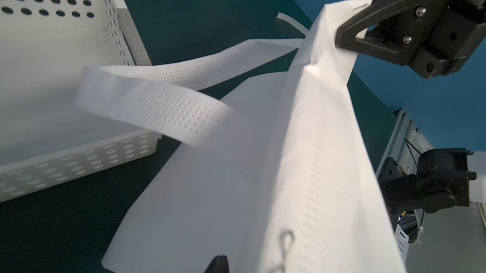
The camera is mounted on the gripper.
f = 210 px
### The gripper should point straight at the white perforated basket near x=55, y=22. How far must it move in each in-plane direction?
Left: 26.1 centimeters, up: 9.4 centimeters.

### How much approach distance remains between the fingertips and the white perforated basket?
22.5 centimeters.

